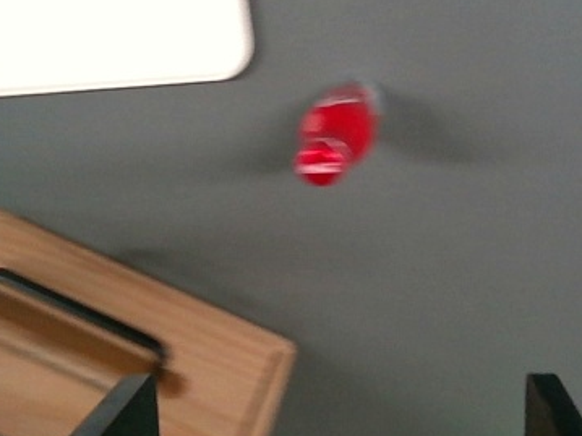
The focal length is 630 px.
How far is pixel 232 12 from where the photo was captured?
0.540 metres

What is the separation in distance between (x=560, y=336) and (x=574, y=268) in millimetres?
77

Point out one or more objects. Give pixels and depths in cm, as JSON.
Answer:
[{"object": "wooden drawer box", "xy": [26, 384], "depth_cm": 49.5}, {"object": "coke bottle", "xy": [336, 133], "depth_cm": 42.3}]

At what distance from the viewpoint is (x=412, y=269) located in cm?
60.7

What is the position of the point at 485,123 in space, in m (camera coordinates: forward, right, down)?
(0.540, 0.174, -0.084)

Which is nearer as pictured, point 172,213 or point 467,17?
point 467,17

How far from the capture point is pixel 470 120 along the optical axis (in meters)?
0.541

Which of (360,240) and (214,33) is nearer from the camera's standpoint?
(214,33)

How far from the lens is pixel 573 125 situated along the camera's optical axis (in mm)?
526

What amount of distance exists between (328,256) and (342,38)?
21.2 centimetres

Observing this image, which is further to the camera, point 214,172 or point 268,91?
point 214,172

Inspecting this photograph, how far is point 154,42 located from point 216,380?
0.302m

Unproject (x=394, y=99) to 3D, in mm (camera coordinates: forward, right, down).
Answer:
(546, 93, -106)

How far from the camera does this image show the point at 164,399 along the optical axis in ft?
1.727

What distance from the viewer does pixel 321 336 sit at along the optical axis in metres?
0.653

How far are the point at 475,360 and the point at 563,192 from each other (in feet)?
0.652

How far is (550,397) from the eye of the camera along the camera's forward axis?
120mm

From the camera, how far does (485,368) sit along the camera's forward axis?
0.635m
